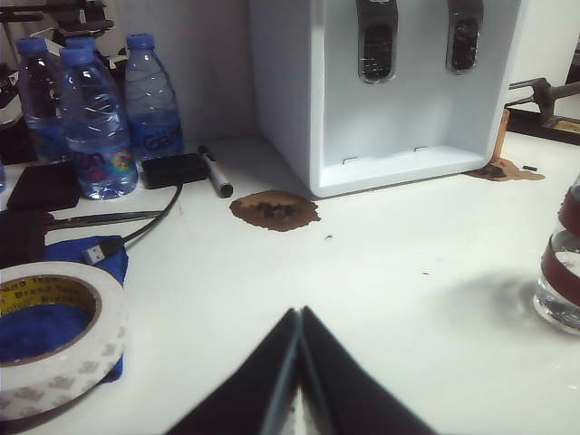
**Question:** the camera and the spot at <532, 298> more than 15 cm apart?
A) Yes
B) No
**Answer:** A) Yes

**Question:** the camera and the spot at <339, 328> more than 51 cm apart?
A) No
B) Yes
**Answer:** A) No

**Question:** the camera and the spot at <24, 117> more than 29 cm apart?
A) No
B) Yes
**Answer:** B) Yes

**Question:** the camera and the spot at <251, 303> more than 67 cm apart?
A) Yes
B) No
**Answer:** B) No

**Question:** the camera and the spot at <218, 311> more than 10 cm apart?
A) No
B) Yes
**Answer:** B) Yes

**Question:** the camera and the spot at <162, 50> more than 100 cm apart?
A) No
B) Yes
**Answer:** A) No

